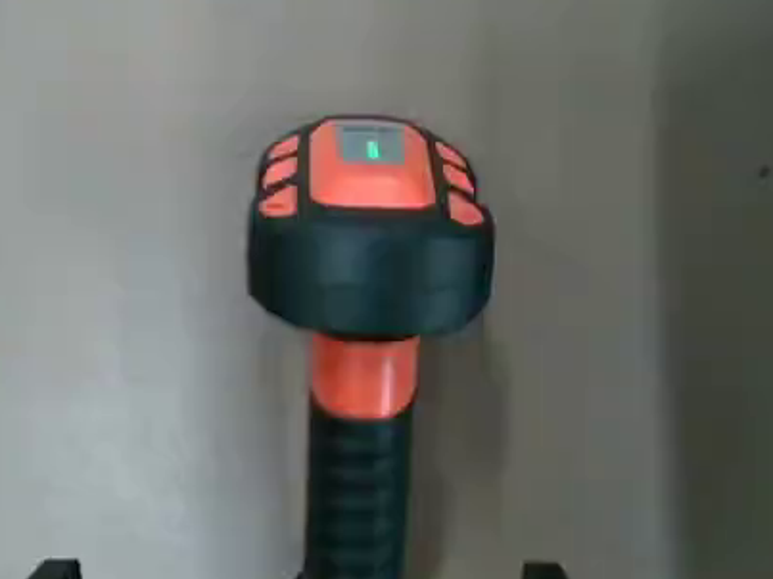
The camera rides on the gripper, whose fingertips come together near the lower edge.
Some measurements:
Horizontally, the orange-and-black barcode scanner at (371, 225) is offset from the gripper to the right.
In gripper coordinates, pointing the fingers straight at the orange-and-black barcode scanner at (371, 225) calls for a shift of 1.4cm to the right and 7.4cm up.
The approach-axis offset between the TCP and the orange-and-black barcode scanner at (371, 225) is 3.9cm.
